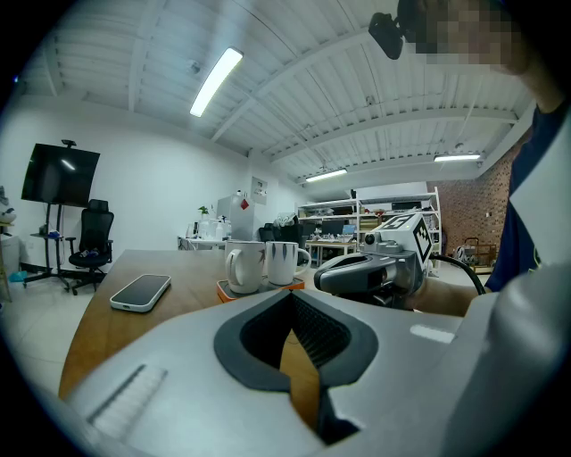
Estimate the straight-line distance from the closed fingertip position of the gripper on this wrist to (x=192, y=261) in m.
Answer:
0.555

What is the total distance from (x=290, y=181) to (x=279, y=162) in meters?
0.727

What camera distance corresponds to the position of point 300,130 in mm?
2391

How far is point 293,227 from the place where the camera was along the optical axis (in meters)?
2.110

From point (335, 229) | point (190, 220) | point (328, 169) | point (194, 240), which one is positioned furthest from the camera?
point (328, 169)

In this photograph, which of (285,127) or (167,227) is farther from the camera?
(285,127)

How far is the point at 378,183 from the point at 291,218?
10.449 ft

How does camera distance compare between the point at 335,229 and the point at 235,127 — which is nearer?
the point at 235,127

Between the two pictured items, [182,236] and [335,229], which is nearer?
[182,236]

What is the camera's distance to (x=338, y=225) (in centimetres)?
311.1

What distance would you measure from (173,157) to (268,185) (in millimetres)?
2249

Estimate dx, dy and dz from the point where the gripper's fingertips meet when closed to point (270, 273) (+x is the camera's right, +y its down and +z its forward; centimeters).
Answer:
(-4.4, 5.4, 18.2)

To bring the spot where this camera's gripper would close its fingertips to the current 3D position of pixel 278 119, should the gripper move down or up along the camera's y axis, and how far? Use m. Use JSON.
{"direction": "up", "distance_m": 1.880}

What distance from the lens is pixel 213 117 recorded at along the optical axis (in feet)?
6.451

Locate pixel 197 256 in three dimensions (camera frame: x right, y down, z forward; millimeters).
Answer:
(-452, 156, 602)

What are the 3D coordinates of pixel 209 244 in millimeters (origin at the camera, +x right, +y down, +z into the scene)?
(-873, 205, 1387)

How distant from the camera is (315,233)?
352.4 cm

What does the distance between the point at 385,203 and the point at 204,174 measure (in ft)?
16.083

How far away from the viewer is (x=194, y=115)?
1814 millimetres

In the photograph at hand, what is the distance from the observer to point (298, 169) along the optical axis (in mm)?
4039

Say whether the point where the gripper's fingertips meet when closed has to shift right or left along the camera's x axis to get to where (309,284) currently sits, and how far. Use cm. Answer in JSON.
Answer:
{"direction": "right", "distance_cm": 5.2}

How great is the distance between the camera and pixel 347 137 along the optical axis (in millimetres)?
2171

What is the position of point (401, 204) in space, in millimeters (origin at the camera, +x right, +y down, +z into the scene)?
(3530, -648, 3388)

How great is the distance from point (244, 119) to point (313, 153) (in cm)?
168.1

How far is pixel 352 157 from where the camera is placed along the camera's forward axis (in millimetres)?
3102

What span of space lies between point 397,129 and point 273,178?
10.173 feet

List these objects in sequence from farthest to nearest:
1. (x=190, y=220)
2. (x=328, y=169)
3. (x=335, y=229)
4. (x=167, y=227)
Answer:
(x=328, y=169)
(x=335, y=229)
(x=190, y=220)
(x=167, y=227)
